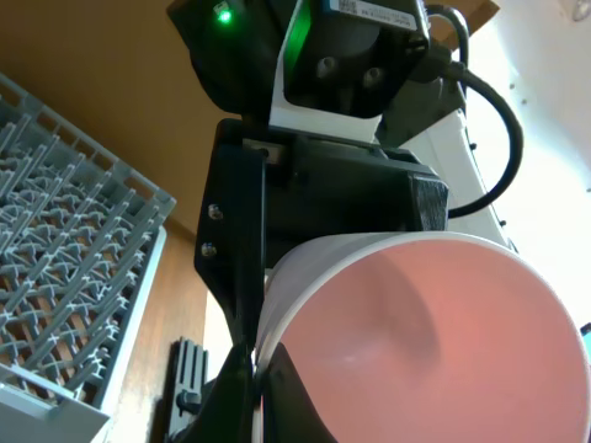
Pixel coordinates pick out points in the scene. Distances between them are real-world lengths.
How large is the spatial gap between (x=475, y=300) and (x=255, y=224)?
0.075 meters

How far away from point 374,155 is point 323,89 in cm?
4.0

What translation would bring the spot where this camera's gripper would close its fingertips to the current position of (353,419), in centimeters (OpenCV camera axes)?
(2.8, 3.0, 3.5)

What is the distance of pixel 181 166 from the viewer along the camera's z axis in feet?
2.759

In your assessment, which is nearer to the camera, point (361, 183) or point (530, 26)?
point (361, 183)

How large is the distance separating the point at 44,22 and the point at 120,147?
248 millimetres

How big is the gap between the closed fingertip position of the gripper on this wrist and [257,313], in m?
0.034

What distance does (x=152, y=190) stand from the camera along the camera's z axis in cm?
78.2

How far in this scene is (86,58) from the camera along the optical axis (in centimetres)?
69.6

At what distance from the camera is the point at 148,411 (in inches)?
21.37

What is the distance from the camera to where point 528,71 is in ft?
7.966

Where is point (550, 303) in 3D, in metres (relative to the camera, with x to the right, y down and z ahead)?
(0.063, 0.020, 0.104)

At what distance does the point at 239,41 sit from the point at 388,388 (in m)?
0.176

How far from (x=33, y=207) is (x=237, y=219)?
59.2 cm

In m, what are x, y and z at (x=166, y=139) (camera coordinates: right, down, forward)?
(-0.265, -0.168, 0.802)

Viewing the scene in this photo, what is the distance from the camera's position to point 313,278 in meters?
0.091

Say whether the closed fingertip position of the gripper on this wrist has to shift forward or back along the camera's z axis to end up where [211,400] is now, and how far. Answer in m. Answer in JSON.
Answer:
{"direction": "back", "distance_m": 0.029}

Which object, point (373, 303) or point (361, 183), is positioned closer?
point (373, 303)

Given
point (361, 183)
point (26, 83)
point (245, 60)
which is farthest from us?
point (26, 83)

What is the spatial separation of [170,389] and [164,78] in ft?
1.800

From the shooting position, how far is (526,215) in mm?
2934

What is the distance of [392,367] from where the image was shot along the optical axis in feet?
0.452

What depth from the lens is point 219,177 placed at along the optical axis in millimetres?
153

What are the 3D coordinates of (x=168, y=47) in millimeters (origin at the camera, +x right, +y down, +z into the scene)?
(-232, -317, 708)

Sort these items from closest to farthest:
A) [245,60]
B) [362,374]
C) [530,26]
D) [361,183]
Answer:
[362,374] < [361,183] < [245,60] < [530,26]

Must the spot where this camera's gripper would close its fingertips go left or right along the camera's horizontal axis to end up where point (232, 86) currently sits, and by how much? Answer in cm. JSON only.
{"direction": "left", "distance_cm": 2.7}

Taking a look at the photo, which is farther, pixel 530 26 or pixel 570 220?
pixel 570 220
